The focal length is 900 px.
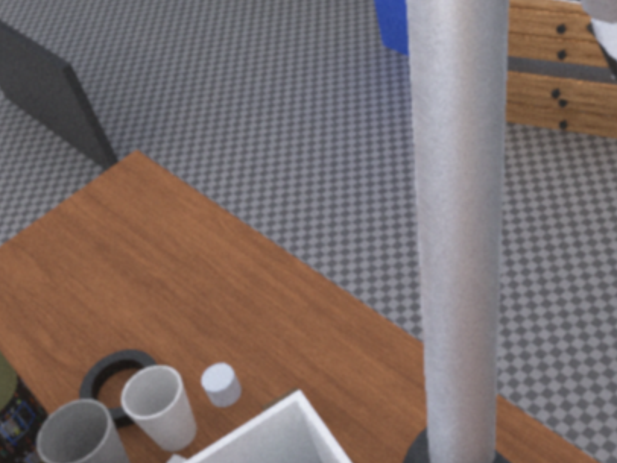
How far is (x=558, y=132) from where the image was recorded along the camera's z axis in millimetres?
2689

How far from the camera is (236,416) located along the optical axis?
1165 mm

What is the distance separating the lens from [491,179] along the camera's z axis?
639 millimetres

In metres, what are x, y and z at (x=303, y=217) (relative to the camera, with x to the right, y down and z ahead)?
(-0.015, -0.041, 2.676)

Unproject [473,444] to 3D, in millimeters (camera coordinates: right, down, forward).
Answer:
(154, 199, 843)

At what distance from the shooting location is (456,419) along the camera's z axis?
81.8cm

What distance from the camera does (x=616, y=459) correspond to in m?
1.957

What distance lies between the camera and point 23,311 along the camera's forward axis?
1374 millimetres

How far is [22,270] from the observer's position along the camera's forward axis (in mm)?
1436

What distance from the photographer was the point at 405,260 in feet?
8.128

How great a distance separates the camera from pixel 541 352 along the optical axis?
2.181m
